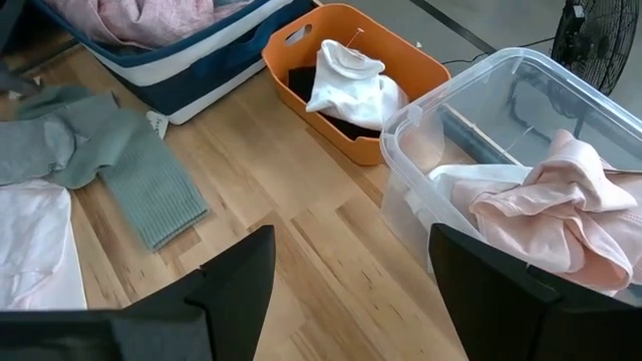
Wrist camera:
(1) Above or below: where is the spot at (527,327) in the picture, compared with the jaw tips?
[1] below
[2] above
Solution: 1
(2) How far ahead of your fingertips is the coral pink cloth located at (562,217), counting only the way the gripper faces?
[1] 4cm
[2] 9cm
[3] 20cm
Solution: 2
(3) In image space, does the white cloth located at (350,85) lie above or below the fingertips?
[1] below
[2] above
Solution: 2
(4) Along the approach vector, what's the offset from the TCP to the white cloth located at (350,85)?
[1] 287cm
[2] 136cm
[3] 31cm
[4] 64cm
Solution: 3
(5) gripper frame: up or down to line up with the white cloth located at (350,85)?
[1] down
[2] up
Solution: 2
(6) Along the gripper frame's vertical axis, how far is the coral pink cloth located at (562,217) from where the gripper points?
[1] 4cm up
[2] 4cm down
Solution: 2
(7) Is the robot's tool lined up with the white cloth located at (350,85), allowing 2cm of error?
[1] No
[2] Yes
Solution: 1
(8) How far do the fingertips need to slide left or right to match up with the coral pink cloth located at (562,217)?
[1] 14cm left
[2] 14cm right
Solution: 2
